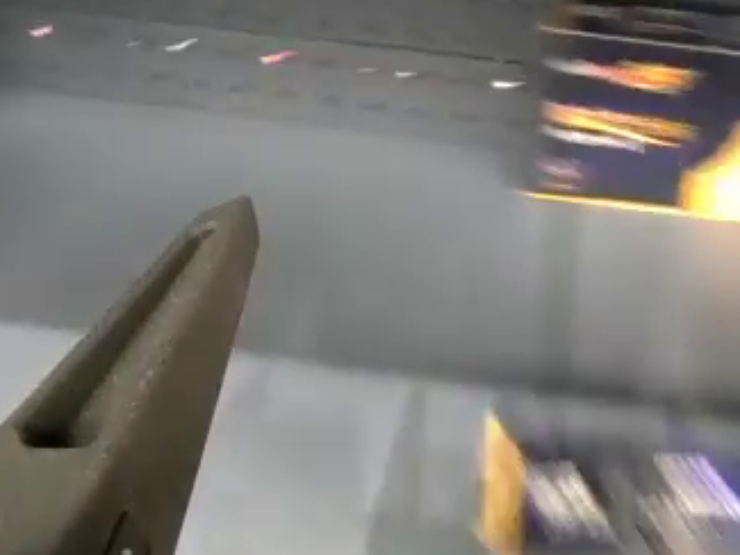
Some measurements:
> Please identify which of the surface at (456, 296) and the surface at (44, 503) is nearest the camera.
The surface at (44, 503)
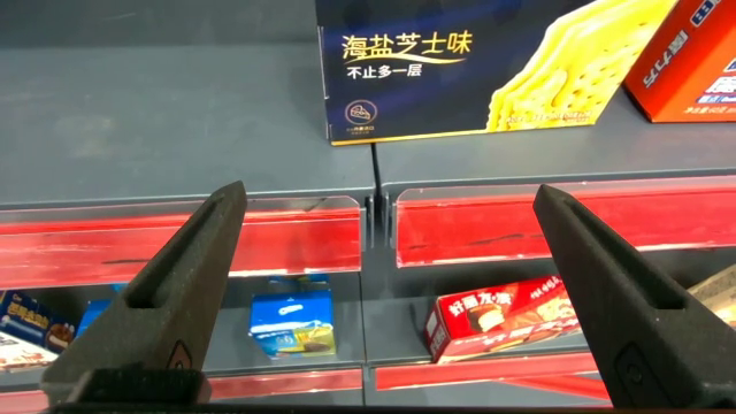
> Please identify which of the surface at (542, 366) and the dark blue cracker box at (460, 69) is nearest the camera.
The dark blue cracker box at (460, 69)
